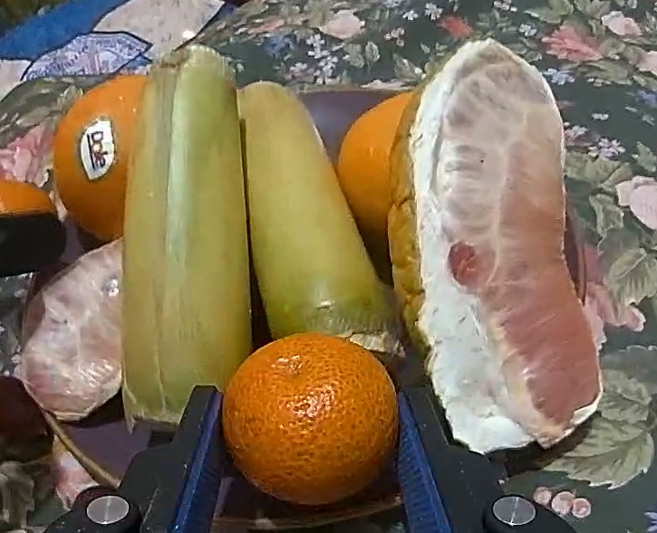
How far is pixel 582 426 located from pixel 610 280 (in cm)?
5.6

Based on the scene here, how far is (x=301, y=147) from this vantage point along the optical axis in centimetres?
17.8

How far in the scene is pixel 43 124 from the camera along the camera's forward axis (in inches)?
11.09

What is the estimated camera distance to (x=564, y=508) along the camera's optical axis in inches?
4.91

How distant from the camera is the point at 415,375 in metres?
0.135

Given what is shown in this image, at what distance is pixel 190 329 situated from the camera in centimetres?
13.1

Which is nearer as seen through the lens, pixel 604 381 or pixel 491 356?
pixel 491 356

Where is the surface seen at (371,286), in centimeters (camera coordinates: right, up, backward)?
(1.1, -0.5, -15.0)

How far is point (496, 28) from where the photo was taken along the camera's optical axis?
0.381 meters

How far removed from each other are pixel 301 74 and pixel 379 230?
0.222 m

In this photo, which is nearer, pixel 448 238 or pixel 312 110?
pixel 448 238

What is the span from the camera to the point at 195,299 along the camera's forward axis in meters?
0.134

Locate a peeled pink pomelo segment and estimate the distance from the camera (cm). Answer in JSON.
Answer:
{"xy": [77, 331], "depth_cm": 15.7}

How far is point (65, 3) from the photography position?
3.011 feet

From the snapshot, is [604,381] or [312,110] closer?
[604,381]

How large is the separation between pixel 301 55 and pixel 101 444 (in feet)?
1.033

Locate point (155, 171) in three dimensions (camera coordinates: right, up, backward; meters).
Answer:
(-0.047, 0.026, -0.145)

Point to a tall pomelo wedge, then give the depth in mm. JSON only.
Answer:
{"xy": [503, 250], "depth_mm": 129}

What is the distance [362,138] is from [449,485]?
0.122 metres
